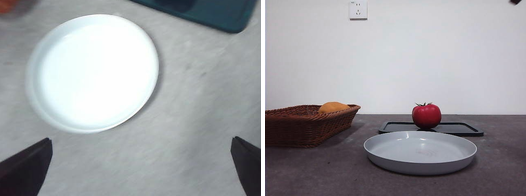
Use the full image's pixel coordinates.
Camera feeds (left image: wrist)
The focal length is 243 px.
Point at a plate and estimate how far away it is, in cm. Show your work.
Pixel: (92, 71)
Opposite edges: (30, 104), (153, 43)
Size in the image = √((153 - 30)² + (104 - 43)²) = 137 px
True size ≈ 19.9 cm
Depth = focal length × true size / size in the image = 243 × 19.9 / 137 = 35.3 cm
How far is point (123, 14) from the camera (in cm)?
40.2
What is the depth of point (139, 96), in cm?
33.6
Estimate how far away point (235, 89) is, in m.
0.336
